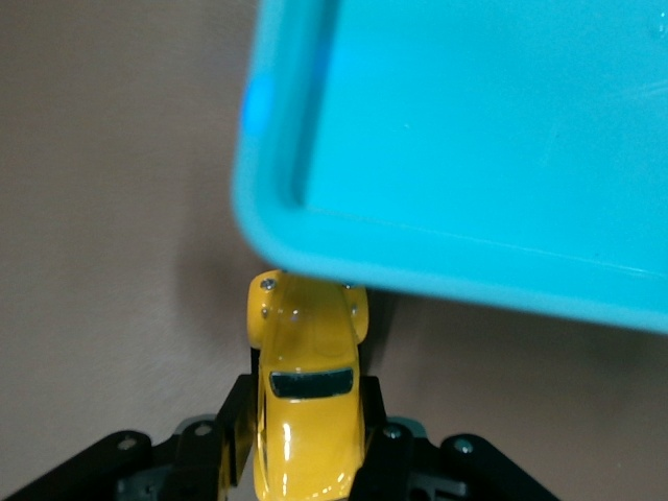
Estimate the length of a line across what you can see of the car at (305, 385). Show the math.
True size: about 3.5 cm
Edges: (258, 385), (358, 385)
Apparent size = 358 - 258 = 100 px
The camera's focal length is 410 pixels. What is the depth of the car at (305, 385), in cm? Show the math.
Distance from the camera = focal length * true size / apparent size = 410 * 3.5 / 100 = 14.3 cm
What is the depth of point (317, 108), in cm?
17.4
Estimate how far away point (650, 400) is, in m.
0.216
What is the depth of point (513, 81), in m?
0.185
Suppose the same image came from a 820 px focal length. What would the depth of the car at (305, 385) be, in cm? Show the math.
Distance from the camera = focal length * true size / apparent size = 820 * 3.5 / 100 = 28.7 cm
